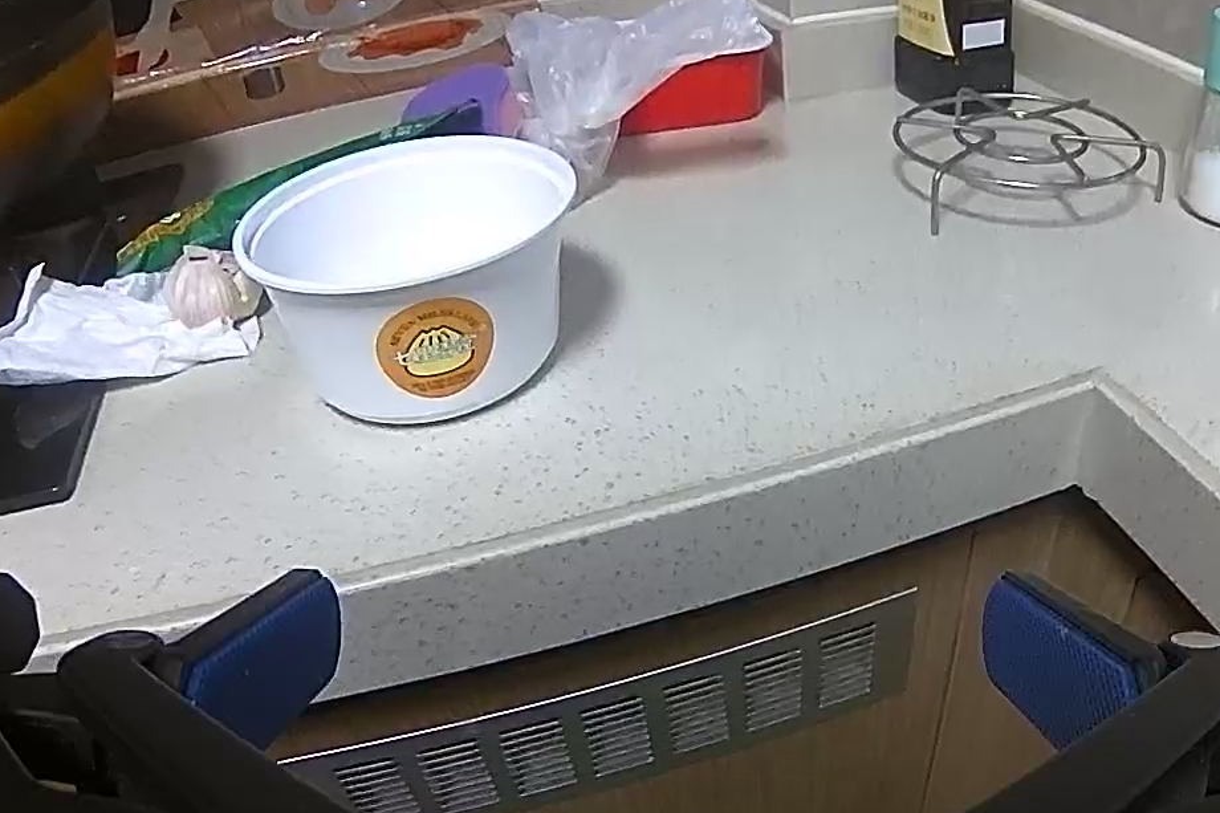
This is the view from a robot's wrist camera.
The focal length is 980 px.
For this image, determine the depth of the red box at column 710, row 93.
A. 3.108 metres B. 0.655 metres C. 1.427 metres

B

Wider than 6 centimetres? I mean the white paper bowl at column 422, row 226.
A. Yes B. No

A

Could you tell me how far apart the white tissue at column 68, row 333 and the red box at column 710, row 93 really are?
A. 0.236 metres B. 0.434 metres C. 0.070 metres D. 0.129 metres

B

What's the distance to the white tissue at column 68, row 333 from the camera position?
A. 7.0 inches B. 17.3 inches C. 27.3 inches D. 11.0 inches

B

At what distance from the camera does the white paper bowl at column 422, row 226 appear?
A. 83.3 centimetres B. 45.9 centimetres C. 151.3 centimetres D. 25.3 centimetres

B

